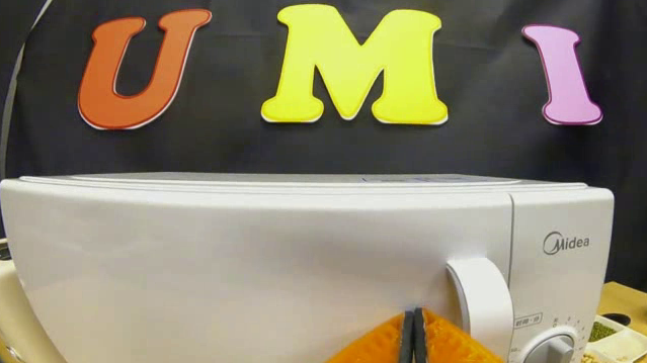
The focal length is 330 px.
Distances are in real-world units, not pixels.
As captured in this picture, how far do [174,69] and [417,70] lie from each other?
46.8cm

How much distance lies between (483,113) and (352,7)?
0.35m

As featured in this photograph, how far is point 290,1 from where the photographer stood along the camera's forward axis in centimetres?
56.4

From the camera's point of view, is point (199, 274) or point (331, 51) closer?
point (199, 274)

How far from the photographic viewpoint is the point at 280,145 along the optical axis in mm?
551

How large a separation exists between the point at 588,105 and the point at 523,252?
0.65 metres

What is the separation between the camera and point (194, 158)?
543 mm

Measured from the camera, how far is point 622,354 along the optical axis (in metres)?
0.19

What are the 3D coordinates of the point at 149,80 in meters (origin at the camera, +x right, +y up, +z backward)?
(-0.358, 0.211, -0.542)

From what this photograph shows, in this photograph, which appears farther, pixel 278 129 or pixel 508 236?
pixel 278 129

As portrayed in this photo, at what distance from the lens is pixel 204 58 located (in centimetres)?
55.3

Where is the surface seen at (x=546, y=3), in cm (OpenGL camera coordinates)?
(49.3, 49.9, -52.5)

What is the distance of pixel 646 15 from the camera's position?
46.2cm

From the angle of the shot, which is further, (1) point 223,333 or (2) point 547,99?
(2) point 547,99

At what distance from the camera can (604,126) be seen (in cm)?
50.4

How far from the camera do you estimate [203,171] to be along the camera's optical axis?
0.54m

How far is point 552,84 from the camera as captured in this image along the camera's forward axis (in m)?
0.52

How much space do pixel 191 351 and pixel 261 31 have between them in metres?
0.59

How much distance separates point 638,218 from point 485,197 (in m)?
0.75

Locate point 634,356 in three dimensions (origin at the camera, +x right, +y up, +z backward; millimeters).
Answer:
(313, -234, -177)

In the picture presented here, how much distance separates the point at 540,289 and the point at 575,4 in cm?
86.2
